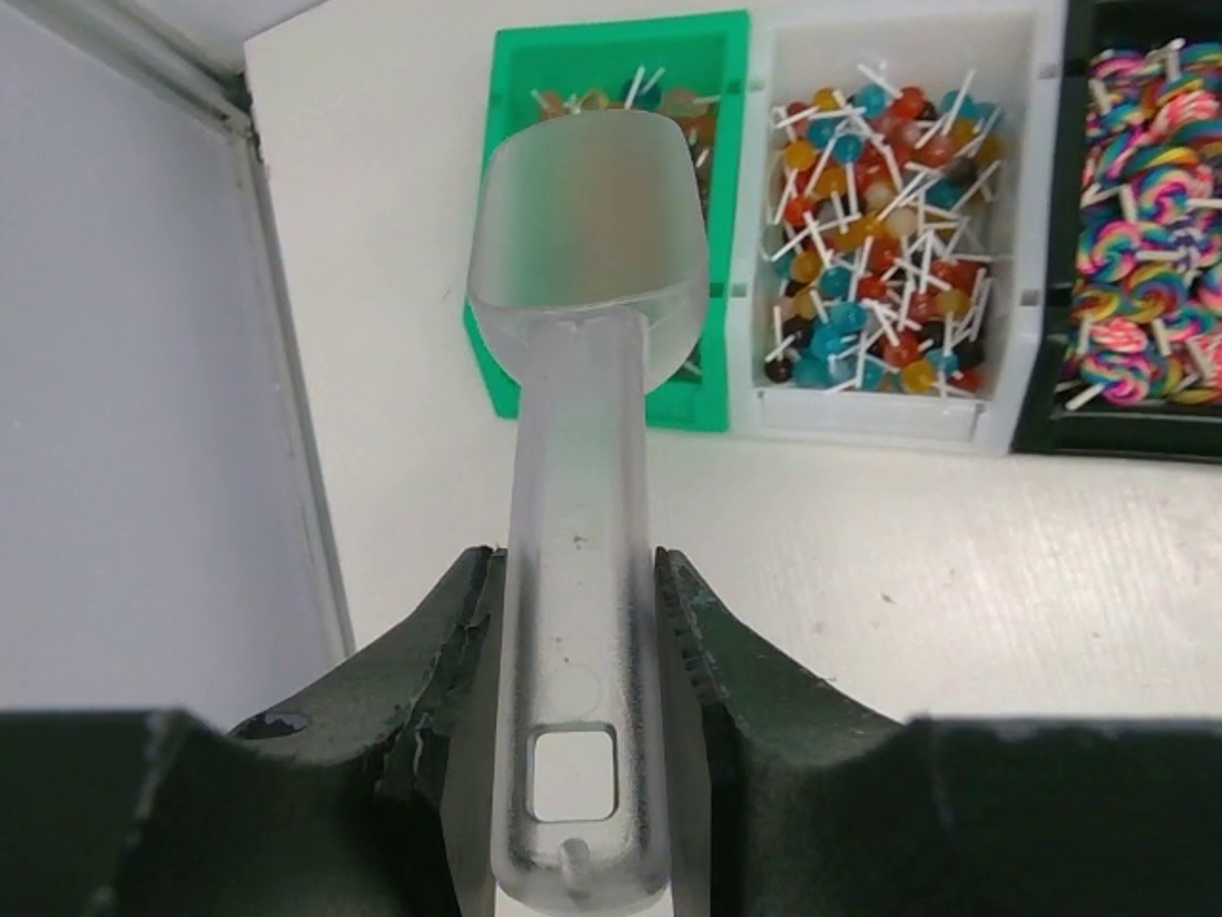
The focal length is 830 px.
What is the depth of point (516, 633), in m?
0.127
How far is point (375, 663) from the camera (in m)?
0.091
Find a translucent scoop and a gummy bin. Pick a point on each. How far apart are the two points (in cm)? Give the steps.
Translucent scoop: pixel (587, 287), depth ≈ 15.7 cm
Gummy bin: pixel (936, 37), depth ≈ 34.8 cm
Difference in the image plane ≈ 20.8 cm
Depth difference = 34.8 - 15.7 = 19.1 cm
Total distance = sqrt(difference in the image plane^2 + depth difference^2) = sqrt(20.8^2 + 19.1^2) = 28.2 cm
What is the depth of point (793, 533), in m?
0.416
